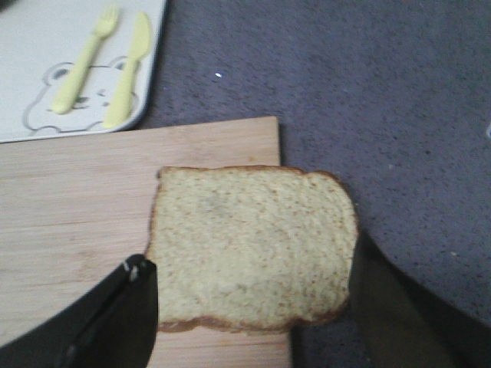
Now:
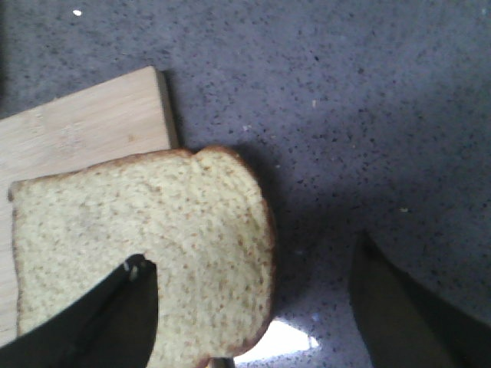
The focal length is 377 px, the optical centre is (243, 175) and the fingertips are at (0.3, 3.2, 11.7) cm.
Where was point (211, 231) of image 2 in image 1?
[312, 227]
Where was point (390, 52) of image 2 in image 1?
[450, 144]
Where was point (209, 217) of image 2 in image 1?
[312, 217]
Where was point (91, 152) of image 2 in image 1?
[218, 162]
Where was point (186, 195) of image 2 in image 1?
[296, 199]
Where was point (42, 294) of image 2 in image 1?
[167, 248]
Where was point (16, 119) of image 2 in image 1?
[163, 130]
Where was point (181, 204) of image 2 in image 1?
[291, 204]
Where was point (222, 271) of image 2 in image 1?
[316, 256]
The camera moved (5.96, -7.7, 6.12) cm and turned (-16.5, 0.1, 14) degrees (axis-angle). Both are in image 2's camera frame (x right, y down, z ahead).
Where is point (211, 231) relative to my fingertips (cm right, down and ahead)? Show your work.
Match in image 1: (312, 227)
Lens distortion: small
Without the rotation = (312, 227) rotated by (16.5, -0.1, -14) degrees = (309, 100)
Parallax in y = 100 - 231 = -131 px
Pixels from centre = 100 - 175 = -75 px
Depth = (focal length * move down - pixels from centre * move ahead) / parallax = (377 * (-7.7) - (-75) * 6.12) / (-131) = (-2902.9 - (-459)) / (-131) = -2443.9 / (-131) = 18.7 cm
Right of the camera = (x - centre x) * depth / focal length = (211 - 243) * 18.7 / 377 = -1.6 cm
Down from the camera = (y - centre y) * depth / focal length = (231 - 175) * 18.7 / 377 = 2.8 cm
Offset = (right, down, depth) - fingertips = (-1.6, 2.8, 18.7) - (0.3, 3.2, 11.7) = (-1.9, -0.4, 7.0) cm
Between the fingers? no
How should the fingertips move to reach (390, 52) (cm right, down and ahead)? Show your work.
Match in image 1: (450, 144)
Lens distortion: small
Without the rotation = (450, 144) rotated by (16.5, -0.1, -14) degrees = (439, -26)
Parallax in y = -26 - 52 = -78 px
Pixels from centre = -26 - 175 = -201 px
Depth = (focal length * move down - pixels from centre * move ahead) / parallax = (377 * (-7.7) - (-201) * 6.12) / (-78) = (-2902.9 - (-1230.12)) / (-78) = -1672.78 / (-78) = 21.4 cm
Right of the camera = (x - centre x) * depth / focal length = (390 - 243) * 21.4 / 377 = 8.3 cm
Down from the camera = (y - centre y) * depth / focal length = (52 - 175) * 21.4 / 377 = -7.0 cm
Offset = (right, down, depth) - fingertips = (8.3, -7.0, 21.4) - (0.3, 3.2, 11.7) = (8.0, -10.2, 9.7) cm
Between the fingers? no
